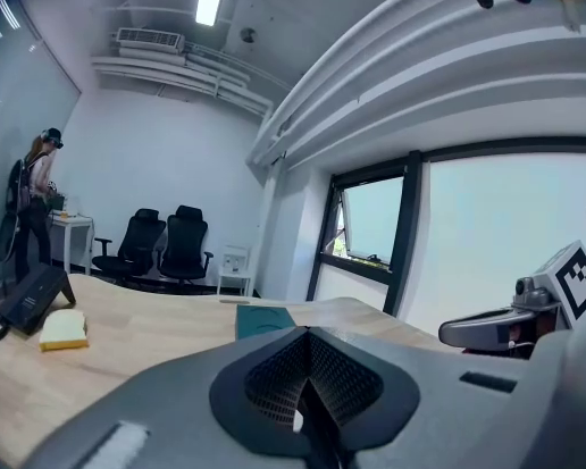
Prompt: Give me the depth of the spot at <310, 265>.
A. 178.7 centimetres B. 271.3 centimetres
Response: A.

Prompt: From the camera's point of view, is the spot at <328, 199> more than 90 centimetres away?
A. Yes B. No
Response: A.

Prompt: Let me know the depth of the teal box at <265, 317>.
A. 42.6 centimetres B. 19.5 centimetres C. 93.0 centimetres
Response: A.

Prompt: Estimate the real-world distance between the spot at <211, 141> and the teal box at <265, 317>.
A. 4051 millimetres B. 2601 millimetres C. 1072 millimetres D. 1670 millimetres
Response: B.

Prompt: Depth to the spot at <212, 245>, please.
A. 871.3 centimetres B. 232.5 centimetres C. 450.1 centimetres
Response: B.

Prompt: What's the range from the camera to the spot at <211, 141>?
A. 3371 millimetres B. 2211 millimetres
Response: B.

